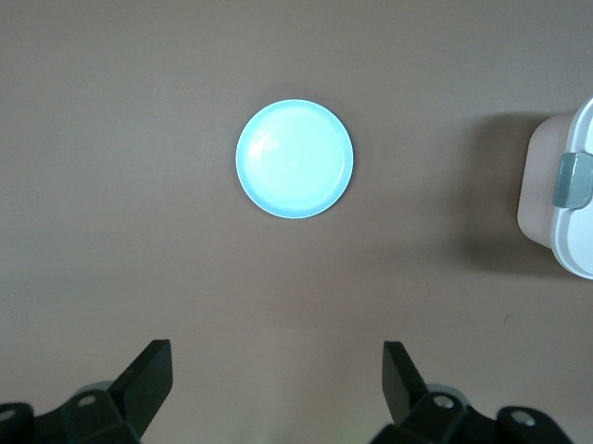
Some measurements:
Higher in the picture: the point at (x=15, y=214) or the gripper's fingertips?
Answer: the point at (x=15, y=214)
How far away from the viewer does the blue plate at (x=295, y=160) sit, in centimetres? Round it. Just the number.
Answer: 58
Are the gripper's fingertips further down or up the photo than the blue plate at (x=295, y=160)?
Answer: down
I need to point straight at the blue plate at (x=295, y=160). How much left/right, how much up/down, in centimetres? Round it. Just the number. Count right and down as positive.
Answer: [+0, -13]
